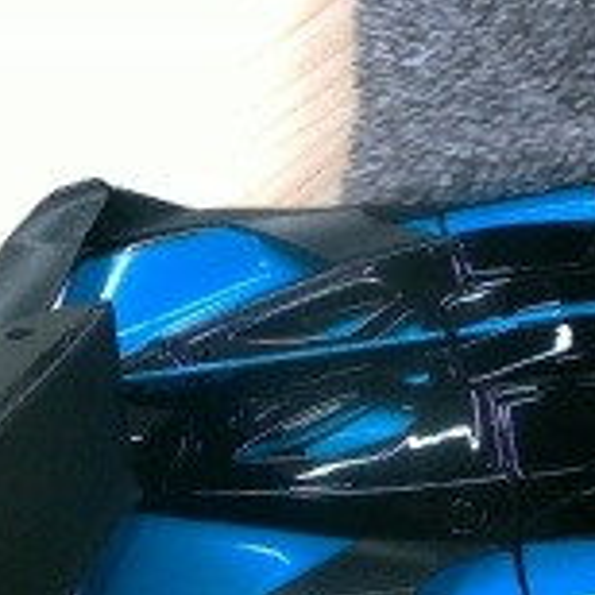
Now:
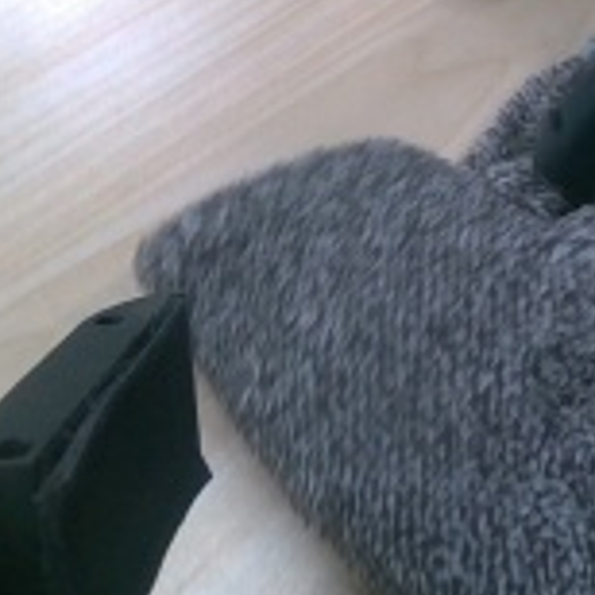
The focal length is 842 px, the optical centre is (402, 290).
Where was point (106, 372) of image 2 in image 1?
on the gripper
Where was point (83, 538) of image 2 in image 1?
on the gripper
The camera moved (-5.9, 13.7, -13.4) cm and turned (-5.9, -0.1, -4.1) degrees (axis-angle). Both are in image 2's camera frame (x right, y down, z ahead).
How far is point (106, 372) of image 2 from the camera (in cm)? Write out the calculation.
Match in image 1: it moves with the camera, so can't triangulate
Depth ~ 7.8 cm
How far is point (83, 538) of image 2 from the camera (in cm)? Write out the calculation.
Match in image 1: it moves with the camera, so can't triangulate
Depth ~ 7.0 cm
